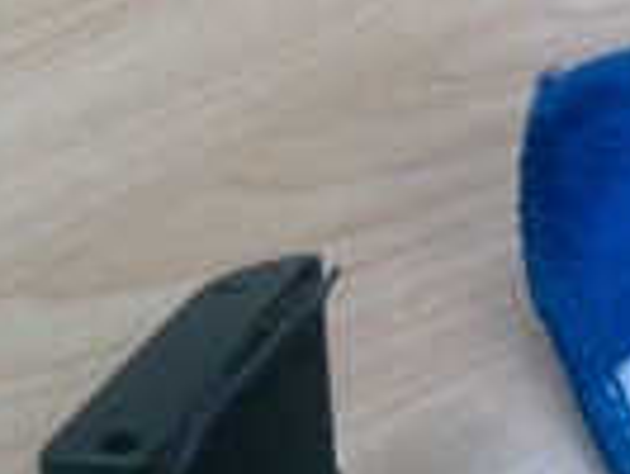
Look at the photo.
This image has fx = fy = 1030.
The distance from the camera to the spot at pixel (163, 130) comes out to 159 mm.
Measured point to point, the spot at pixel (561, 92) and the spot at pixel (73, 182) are 70 mm apart.
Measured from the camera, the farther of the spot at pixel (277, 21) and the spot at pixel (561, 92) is the spot at pixel (277, 21).
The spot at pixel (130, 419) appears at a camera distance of 74 mm.
